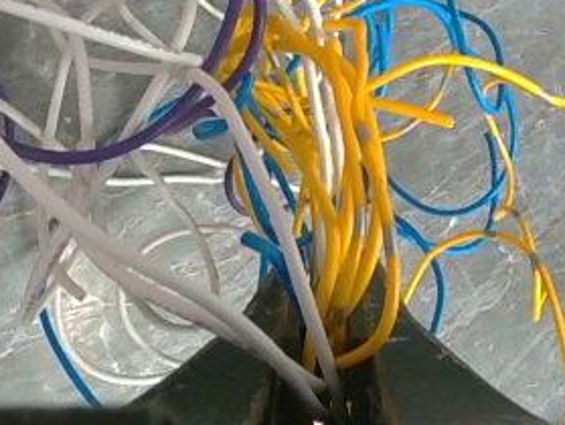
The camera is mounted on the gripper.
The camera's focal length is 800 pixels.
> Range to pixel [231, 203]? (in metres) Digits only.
0.209
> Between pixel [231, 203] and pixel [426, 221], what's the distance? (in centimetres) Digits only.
9.1
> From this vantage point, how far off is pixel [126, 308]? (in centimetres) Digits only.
22.0
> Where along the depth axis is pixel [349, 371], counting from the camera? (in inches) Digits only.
4.1
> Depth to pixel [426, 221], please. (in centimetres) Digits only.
27.4
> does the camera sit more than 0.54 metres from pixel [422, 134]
Nope
